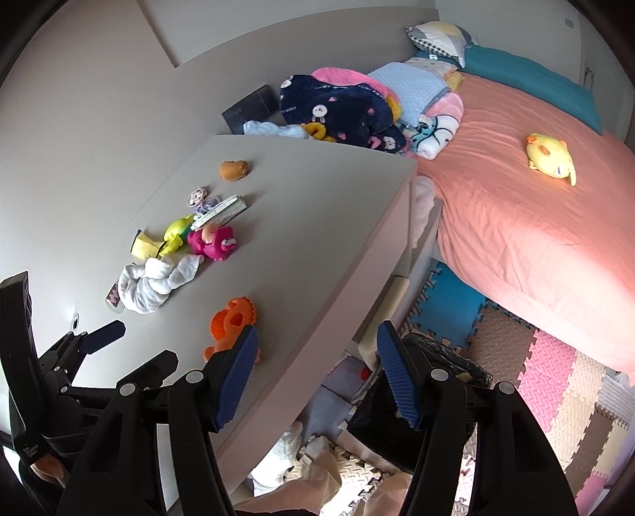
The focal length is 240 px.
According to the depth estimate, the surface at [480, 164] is 583 mm from the camera.
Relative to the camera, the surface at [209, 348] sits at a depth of 193 mm.
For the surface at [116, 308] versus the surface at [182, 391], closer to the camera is the surface at [182, 391].
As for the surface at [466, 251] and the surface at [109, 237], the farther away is the surface at [466, 251].
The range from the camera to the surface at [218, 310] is 244 mm.
